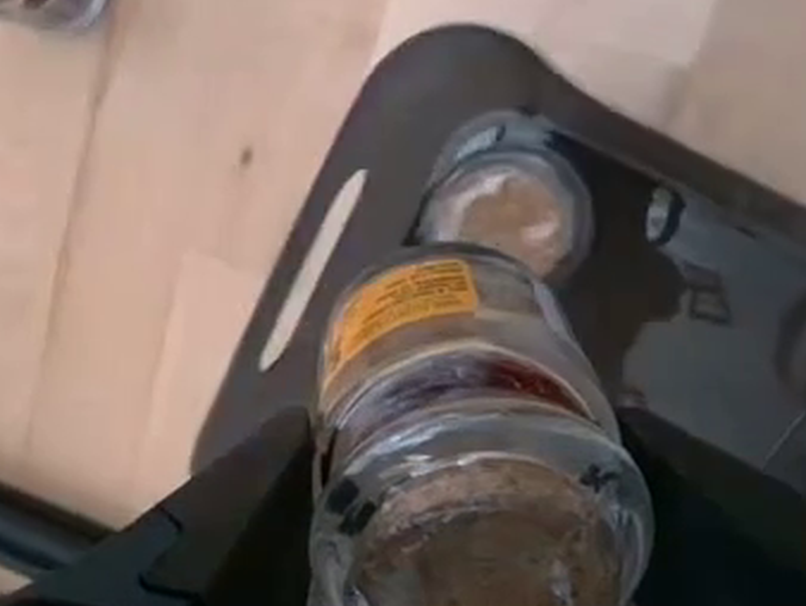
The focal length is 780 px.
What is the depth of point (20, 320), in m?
0.285
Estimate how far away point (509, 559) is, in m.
0.079
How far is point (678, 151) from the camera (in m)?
0.227
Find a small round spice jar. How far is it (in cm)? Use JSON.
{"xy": [454, 397], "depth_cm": 8.4}
